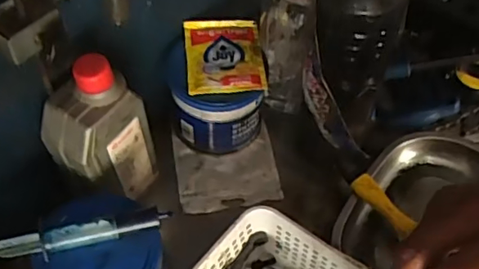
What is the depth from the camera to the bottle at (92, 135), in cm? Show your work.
Opposite edges: (98, 53), (98, 183)
Actual size parallel to the image plane ≈ 12.2 cm
Size in pixels = 183 - 53 = 130 px
Focal length ≈ 530 px
Depth = focal length × actual size / size in pixels = 530 × 12.2 / 130 = 49.7 cm
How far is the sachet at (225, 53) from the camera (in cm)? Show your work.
Opposite edges: (185, 58), (263, 58)
Actual size parallel to the image plane ≈ 8.1 cm
Size in pixels = 263 - 185 = 78 px
Depth = focal length × actual size / size in pixels = 530 × 8.1 / 78 = 55.0 cm
